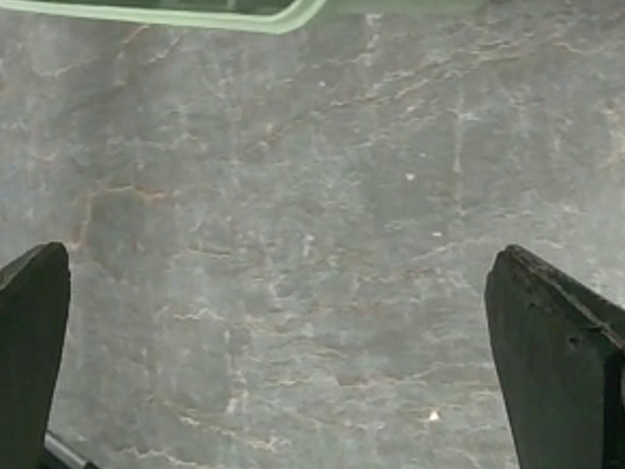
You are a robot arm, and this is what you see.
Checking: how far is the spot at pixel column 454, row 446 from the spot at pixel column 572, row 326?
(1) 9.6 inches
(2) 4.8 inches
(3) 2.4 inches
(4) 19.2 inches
(1)
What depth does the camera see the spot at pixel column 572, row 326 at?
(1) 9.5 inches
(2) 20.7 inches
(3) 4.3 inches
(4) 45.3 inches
(3)
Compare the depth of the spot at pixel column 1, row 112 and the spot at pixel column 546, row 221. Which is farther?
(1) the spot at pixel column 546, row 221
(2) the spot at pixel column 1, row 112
(2)
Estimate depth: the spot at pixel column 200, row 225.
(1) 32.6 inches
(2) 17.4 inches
(2)
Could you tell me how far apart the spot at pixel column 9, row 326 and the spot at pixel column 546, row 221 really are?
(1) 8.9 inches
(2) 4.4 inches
(1)
